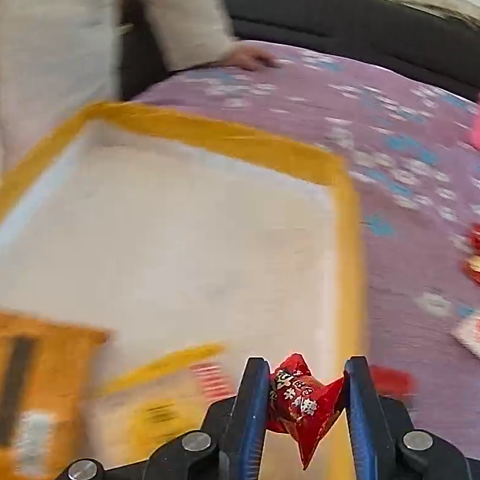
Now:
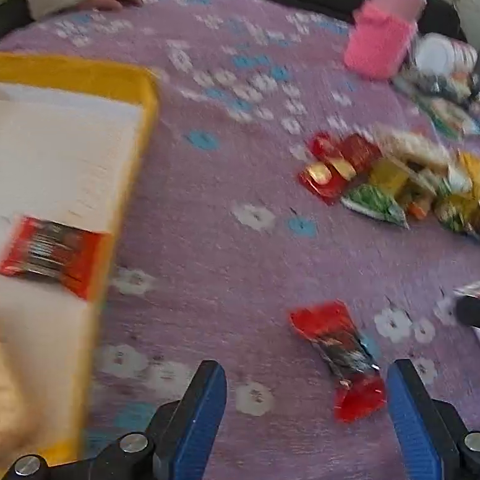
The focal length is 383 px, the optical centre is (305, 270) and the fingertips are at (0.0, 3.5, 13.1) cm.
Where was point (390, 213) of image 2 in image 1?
out of view
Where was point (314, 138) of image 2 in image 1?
[471, 230]
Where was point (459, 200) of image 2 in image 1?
out of view
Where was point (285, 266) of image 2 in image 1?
[464, 351]
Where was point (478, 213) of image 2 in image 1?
out of view
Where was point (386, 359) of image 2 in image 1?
out of view
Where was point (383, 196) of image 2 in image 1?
out of view
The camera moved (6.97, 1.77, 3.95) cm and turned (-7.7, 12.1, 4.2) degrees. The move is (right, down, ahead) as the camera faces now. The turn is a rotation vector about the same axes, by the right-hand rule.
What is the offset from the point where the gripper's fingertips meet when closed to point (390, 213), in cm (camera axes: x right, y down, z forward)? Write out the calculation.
Same point in image 1: out of view, so can't triangulate
Estimated depth ≈ 27.5 cm
Right of the camera = (x − centre x) × depth / focal length = (390 − 305) × 27.5 / 383 = 6.1 cm
Down from the camera = (y − centre y) × depth / focal length = (213 − 270) × 27.5 / 383 = -4.1 cm
Offset = (right, down, depth) − fingertips = (6.1, -4.1, 27.5) − (0.0, 3.5, 13.1) = (6.1, -7.6, 14.4) cm
Would the fingertips close on that exact spot? no
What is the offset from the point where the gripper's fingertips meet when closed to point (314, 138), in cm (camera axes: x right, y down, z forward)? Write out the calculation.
Same point in image 1: (471, 230)
Lens distortion: too large to triangulate
Estimated depth ≈ 30.2 cm
Right of the camera ≈ 0.7 cm
Down from the camera ≈ -10.8 cm
Offset = (right, down, depth) − fingertips = (0.7, -10.8, 30.2) − (0.0, 3.5, 13.1) = (0.7, -14.3, 17.1) cm
Would the fingertips close on that exact spot? no
